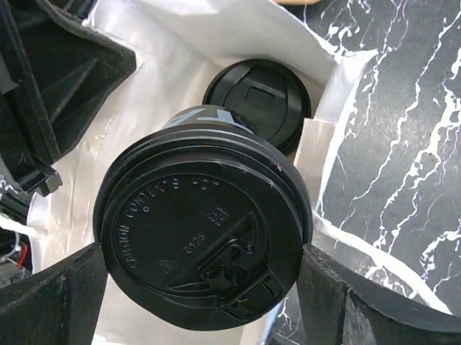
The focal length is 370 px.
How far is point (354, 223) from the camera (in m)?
0.41
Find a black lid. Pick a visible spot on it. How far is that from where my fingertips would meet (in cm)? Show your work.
Where the fingertips would meet: pixel (200, 251), depth: about 14.9 cm
Black lid: pixel (255, 88), depth: about 28.6 cm
Ahead = object depth - fingertip depth = 28.6 - 14.9 = 13.7 cm
Right of the fingertips: about 3.5 cm
Down from the fingertips: about -11.0 cm
Total distance = sqrt(ahead^2 + right^2 + down^2) = sqrt(13.7^2 + 3.5^2 + (-11.0)^2) = 17.9 cm
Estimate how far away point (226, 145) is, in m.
0.13
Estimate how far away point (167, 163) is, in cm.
12.6
